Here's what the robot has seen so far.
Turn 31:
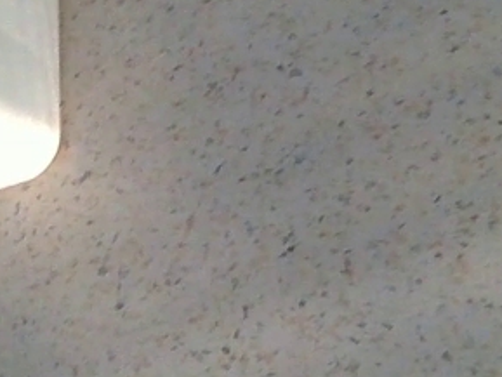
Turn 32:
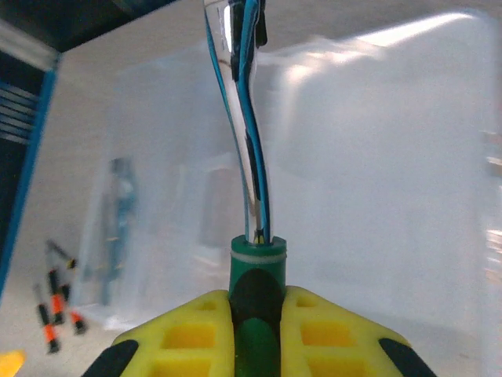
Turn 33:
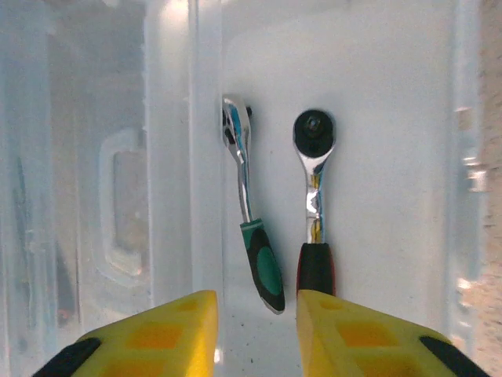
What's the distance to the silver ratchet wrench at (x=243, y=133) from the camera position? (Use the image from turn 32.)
7.6 centimetres
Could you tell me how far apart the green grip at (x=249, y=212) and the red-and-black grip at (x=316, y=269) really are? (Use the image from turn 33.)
6.0 centimetres
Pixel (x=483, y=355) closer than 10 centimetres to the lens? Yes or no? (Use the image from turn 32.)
no
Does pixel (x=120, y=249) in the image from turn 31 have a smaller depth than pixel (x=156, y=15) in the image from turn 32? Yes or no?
yes
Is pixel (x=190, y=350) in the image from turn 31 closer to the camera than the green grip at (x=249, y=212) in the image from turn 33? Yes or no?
no
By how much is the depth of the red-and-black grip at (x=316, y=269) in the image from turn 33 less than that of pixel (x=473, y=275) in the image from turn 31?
3.0 centimetres
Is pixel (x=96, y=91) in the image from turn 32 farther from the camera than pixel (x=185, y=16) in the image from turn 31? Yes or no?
yes
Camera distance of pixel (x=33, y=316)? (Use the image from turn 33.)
38.6 centimetres
